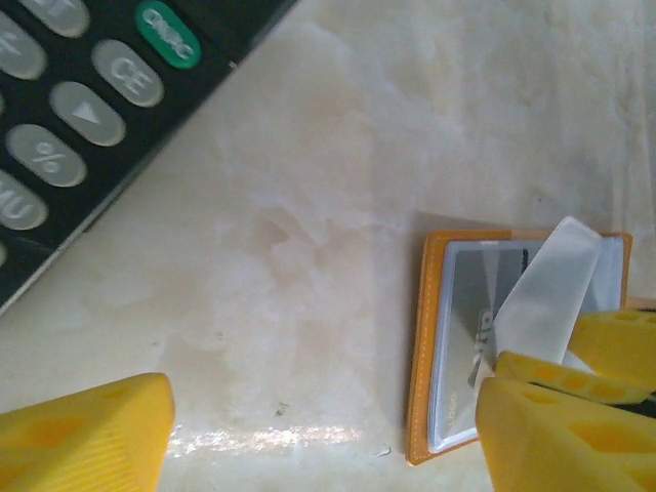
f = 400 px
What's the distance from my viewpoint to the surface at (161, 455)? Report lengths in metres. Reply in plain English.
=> The depth of the surface at (161, 455) is 0.089 metres.
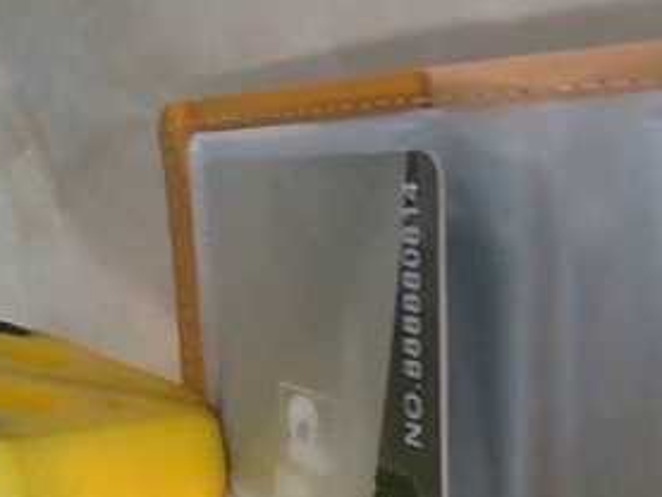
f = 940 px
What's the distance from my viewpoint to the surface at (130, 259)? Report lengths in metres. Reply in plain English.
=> The depth of the surface at (130, 259) is 0.165 metres.
